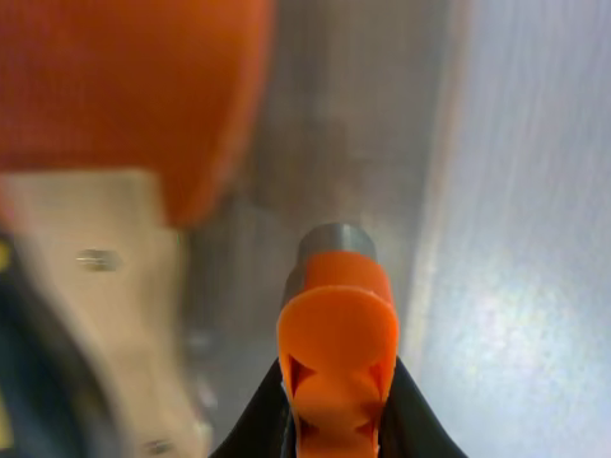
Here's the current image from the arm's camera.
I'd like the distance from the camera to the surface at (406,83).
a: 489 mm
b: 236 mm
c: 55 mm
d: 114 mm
d
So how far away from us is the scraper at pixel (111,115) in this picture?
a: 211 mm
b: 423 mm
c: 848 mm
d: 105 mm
d
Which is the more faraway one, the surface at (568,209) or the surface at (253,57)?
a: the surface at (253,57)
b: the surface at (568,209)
b
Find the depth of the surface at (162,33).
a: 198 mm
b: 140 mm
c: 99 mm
c
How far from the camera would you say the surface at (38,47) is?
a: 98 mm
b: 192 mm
a
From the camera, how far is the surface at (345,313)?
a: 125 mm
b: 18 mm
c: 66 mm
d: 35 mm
c
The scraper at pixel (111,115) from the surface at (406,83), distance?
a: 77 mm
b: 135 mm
a
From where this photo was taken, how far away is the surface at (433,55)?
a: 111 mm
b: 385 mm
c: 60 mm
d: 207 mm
a
